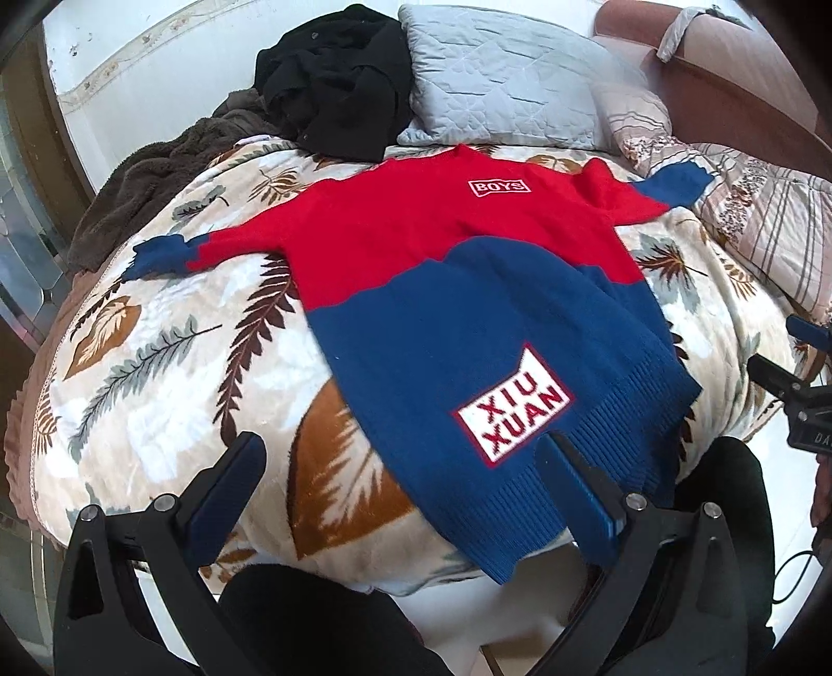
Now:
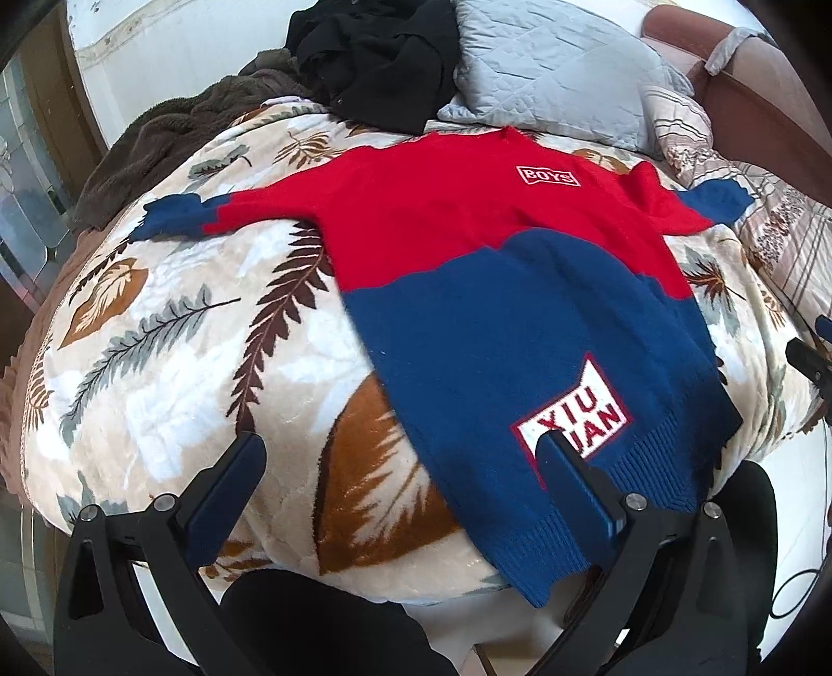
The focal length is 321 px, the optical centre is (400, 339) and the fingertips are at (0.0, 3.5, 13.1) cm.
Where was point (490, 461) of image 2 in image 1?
[435, 444]
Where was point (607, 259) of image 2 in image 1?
[542, 255]
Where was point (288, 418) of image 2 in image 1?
[263, 420]
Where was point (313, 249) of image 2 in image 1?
[282, 277]
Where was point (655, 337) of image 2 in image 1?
[595, 321]
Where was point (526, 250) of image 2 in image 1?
[467, 257]
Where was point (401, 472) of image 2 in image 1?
[357, 458]
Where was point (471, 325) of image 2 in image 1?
[416, 328]
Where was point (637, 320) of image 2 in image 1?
[576, 307]
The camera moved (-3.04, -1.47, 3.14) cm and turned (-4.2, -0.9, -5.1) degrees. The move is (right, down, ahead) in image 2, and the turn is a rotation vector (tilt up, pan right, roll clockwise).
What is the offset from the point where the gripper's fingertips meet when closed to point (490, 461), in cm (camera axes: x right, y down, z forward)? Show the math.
In image 1: (435, 444)
Lens distortion: too large to triangulate
Depth ≈ 16.4 cm
Right of the camera ≈ 5.0 cm
Down from the camera ≈ 6.8 cm
From the fingertips = (right, down, depth) - fingertips = (5.0, 6.8, 16.4) - (0.0, 3.5, 13.1) = (5.0, 3.3, 3.3) cm
Would the fingertips close on that exact spot? no
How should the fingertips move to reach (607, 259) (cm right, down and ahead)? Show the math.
In image 1: (542, 255)
Lens distortion: too large to triangulate
Depth ≈ 21.2 cm
Right of the camera ≈ 16.6 cm
Down from the camera ≈ -6.4 cm
From the fingertips = (right, down, depth) - fingertips = (16.6, -6.4, 21.2) - (0.0, 3.5, 13.1) = (16.6, -9.9, 8.1) cm
Would the fingertips close on that exact spot? no
